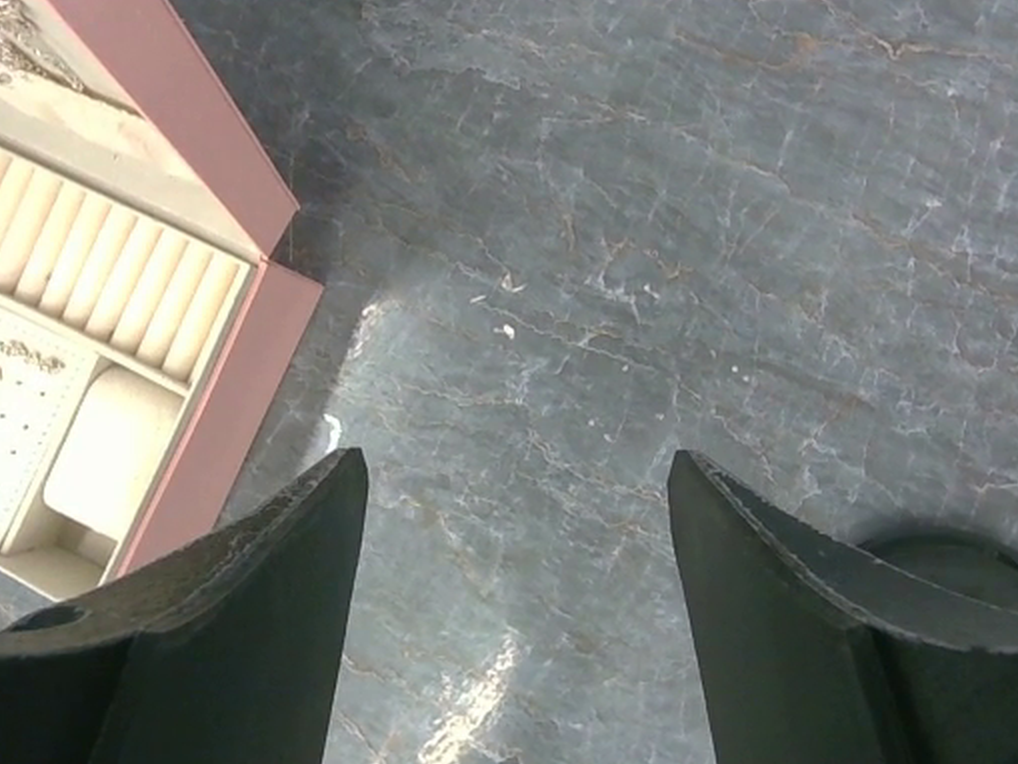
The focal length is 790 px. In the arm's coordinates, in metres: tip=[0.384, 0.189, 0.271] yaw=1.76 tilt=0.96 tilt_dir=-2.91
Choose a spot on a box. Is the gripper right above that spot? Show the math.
Box: at (97, 323)
Where the gripper would land: (550, 448)
Offset right in the image ~ -0.203 m
Offset up in the image ~ 0.058 m
Image right, in the arm's axes = (cos(yaw), sin(yaw)) = (cos(1.76), sin(1.76)) = (-0.188, 0.982)
Image up, in the arm's axes = (-sin(yaw), cos(yaw)) = (-0.982, -0.188)
Move = offset right * image right + offset up * image up = -0.203 * (-0.188, 0.982) + 0.058 * (-0.982, -0.188) = (-0.019, -0.210) m
Target = tip + move = (0.384, 0.189) + (-0.019, -0.210) = (0.365, -0.021) m
Distance to move = sqrt((-0.019)**2 + (-0.210)**2) = 0.211 m
Lined up (within 0.02 m)? 0.211 >= 0.02, so no
